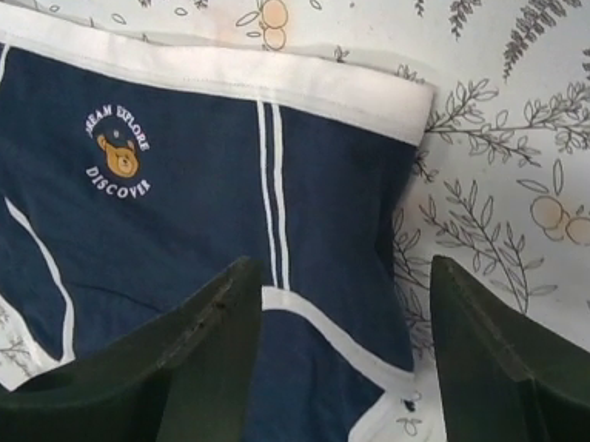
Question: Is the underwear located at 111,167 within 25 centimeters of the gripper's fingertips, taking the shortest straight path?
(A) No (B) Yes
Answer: B

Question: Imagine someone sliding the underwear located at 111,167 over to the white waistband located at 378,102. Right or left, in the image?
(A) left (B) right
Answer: B

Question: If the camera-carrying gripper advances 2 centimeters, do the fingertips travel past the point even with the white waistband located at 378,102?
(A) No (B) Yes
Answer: A

